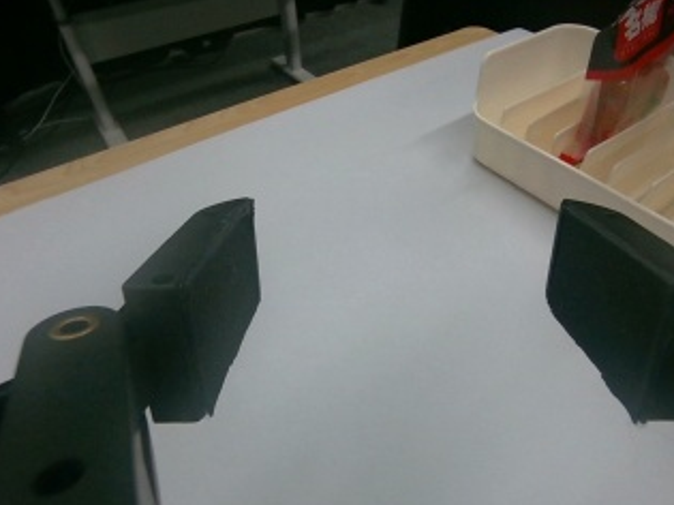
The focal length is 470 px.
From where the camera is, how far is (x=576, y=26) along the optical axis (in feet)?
1.34

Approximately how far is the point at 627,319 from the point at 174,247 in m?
0.08

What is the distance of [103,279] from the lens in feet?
1.12

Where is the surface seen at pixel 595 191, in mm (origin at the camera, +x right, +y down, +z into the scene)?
(187, -44, 319)

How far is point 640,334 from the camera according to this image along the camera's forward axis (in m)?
0.08

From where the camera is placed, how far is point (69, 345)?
7.0 cm

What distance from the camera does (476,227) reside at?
36.3 cm

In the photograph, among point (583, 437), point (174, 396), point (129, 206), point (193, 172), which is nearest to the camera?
point (174, 396)

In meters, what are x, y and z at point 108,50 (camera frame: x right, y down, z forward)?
(-0.735, -0.654, 1.561)

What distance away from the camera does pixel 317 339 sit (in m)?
0.30

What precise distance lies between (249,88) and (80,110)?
2.035 feet

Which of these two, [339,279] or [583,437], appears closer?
[583,437]

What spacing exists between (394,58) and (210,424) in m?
0.53

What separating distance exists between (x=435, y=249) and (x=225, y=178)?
0.20 meters

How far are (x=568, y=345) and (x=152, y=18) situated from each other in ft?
5.64

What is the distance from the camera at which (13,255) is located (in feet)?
1.19

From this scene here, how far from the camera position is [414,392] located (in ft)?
0.88

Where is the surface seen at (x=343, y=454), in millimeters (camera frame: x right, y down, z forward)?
(4, 107, 247)

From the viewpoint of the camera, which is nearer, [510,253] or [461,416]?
[461,416]

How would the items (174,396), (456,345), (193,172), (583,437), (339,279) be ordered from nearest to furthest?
(174,396) < (583,437) < (456,345) < (339,279) < (193,172)

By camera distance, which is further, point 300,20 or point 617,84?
point 300,20

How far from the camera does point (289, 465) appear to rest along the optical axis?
244 millimetres

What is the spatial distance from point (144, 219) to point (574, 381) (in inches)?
13.20
